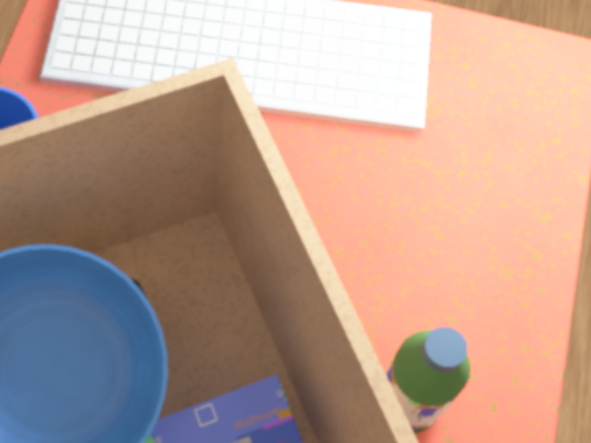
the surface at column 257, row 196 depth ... 75 centimeters.
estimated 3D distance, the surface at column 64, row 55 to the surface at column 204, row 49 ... 13 centimeters.
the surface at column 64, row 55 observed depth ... 95 centimeters.
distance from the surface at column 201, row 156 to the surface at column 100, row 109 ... 13 centimeters.
